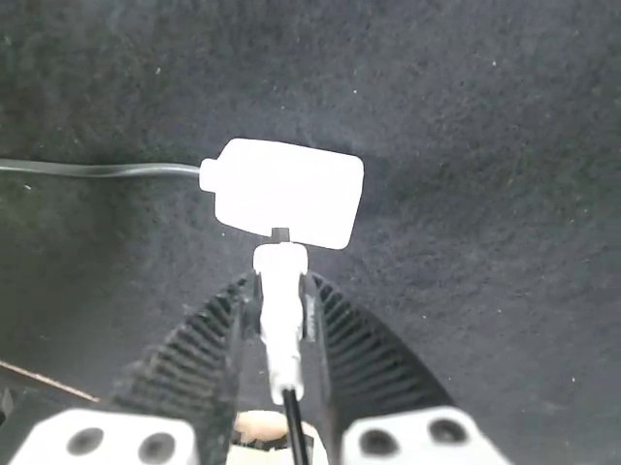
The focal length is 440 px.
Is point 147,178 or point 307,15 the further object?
point 147,178

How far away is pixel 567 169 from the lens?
0.151 metres

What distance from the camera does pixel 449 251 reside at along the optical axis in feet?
0.572

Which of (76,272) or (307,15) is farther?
(76,272)

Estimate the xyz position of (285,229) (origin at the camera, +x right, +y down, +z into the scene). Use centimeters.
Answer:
(-0.6, 0.1, 14.2)

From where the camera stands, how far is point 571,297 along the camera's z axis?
0.183 metres

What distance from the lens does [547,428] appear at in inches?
9.27

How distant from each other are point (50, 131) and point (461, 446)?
16.2cm

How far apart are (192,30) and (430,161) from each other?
0.088m

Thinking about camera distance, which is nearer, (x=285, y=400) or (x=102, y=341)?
(x=285, y=400)

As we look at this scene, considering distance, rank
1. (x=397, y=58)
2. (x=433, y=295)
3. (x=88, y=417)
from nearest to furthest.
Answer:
(x=88, y=417) → (x=397, y=58) → (x=433, y=295)

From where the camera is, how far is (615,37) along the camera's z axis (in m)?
0.126

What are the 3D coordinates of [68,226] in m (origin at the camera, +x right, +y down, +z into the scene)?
(-0.098, 0.000, 0.183)

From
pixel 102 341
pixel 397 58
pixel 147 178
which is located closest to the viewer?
pixel 397 58

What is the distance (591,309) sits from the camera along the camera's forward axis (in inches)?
7.31

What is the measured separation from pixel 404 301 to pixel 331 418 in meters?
0.116

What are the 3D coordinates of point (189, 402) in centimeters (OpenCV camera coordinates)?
(-2.2, 3.3, 8.3)

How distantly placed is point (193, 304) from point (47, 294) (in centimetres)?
7.0

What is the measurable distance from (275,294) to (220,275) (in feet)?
0.235

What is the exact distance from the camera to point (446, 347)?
206 millimetres

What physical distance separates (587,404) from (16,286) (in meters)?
0.284

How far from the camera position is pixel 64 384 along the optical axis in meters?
0.249

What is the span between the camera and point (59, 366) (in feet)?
0.785
